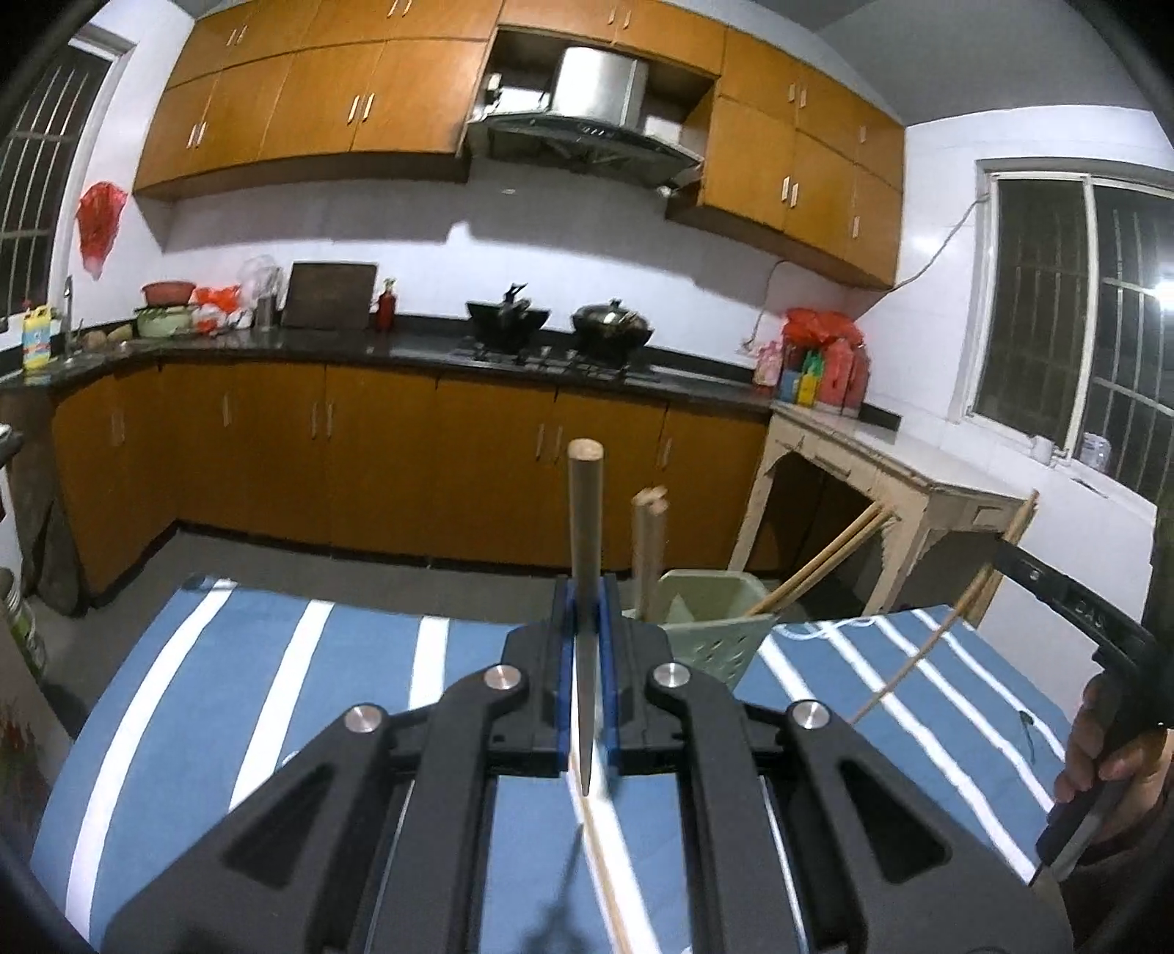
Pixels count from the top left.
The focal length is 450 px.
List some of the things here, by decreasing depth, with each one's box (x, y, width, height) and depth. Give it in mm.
yellow detergent bottle: [796, 352, 27, 55], 1939 mm
red plastic bag: [783, 308, 81, 40], 1926 mm
red sauce bottle: [376, 280, 21, 52], 1640 mm
dark cutting board: [282, 262, 95, 68], 1571 mm
gas stove: [451, 338, 209, 44], 1512 mm
stainless steel range hood: [468, 47, 234, 141], 1171 mm
wooden side table: [729, 405, 297, 210], 824 mm
light green plastic basket: [647, 570, 128, 119], 377 mm

